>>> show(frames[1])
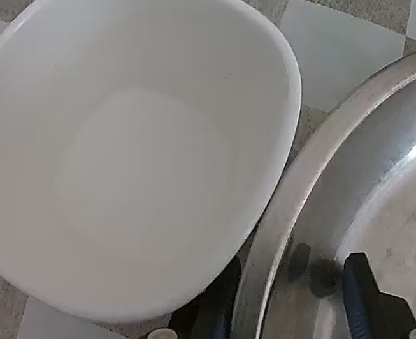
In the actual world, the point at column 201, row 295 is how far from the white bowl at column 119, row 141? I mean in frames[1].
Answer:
9.6 centimetres
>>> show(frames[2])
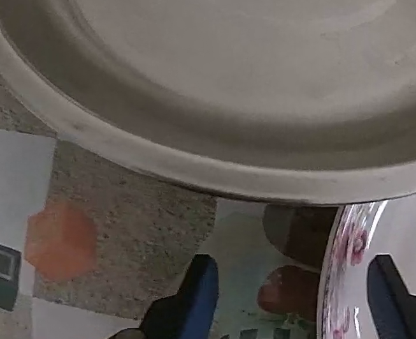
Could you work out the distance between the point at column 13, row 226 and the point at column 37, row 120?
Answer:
4.3 centimetres
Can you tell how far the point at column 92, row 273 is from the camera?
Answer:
13.8 centimetres
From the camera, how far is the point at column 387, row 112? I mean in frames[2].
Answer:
11.4 centimetres
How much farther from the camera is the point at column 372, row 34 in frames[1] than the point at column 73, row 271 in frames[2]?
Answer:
4.7 centimetres
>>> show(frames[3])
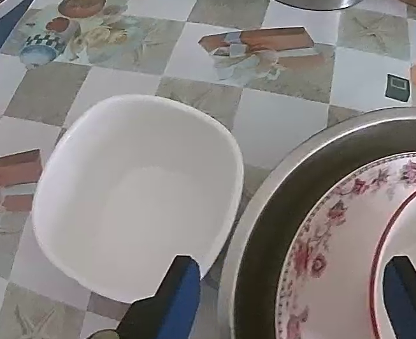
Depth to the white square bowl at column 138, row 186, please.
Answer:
26.4 centimetres
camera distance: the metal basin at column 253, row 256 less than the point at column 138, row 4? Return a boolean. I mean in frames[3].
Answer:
true
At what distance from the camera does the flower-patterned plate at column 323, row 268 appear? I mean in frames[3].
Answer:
19.7 centimetres
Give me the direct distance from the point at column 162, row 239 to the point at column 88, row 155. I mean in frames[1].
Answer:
5.2 centimetres
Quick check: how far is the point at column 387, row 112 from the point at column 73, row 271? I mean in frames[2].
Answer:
12.4 centimetres
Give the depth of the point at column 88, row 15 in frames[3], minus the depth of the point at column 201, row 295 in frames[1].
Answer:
24.9 centimetres
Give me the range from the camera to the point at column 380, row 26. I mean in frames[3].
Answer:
31.5 centimetres
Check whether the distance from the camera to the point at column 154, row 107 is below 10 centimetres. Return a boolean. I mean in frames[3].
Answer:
false
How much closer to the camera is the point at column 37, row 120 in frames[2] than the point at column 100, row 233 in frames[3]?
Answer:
10.8 centimetres
